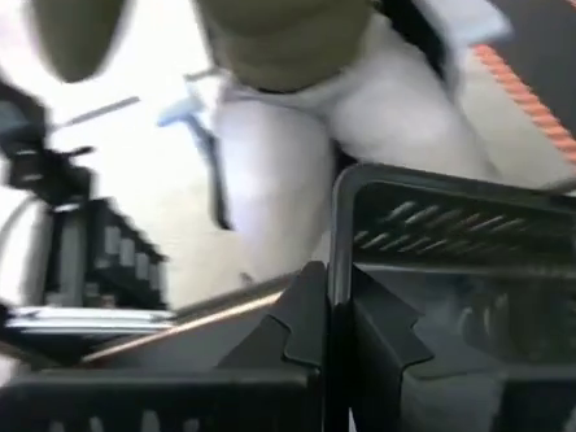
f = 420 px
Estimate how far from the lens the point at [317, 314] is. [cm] 8cm
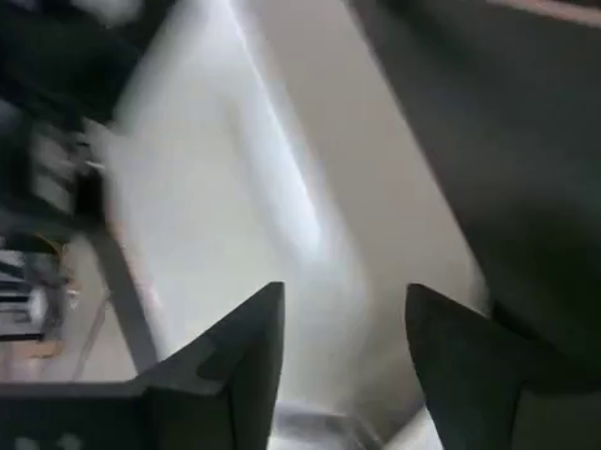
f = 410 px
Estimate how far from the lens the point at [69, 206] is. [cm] 19cm
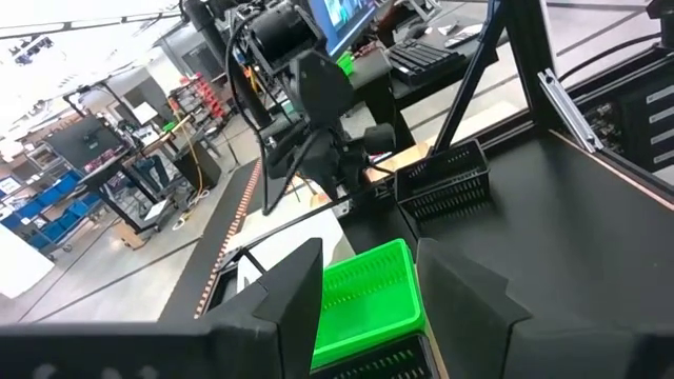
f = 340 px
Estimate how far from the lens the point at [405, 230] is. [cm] 58cm
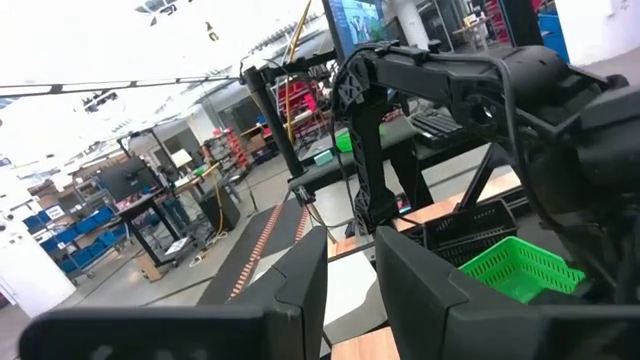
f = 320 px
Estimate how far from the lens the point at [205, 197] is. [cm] 413cm
